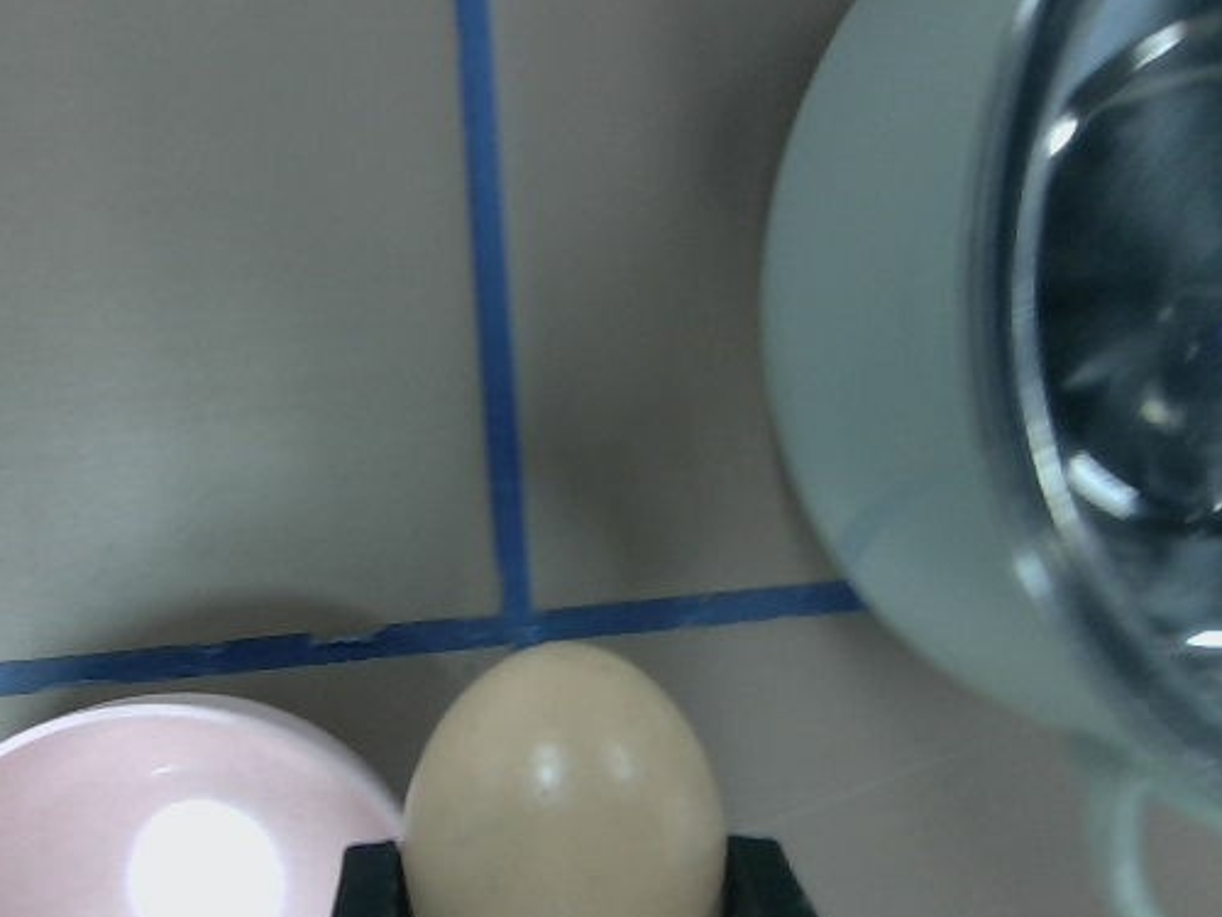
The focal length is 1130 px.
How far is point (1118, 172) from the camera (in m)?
0.301
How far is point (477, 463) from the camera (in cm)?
34.3
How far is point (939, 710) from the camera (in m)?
0.361
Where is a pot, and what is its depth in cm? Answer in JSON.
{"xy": [1005, 270], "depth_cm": 19.6}
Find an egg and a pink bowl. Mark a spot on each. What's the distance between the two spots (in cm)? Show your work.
Egg: at (565, 822), depth ≈ 14.8 cm
Pink bowl: at (130, 857), depth ≈ 34.0 cm
Gap across the image ≈ 13.3 cm
Depth gap = 34.0 − 14.8 = 19.2 cm
Straight-line distance = √(gap across the image² + depth gap²) = √(13.3² + 19.2²) = 23.4 cm
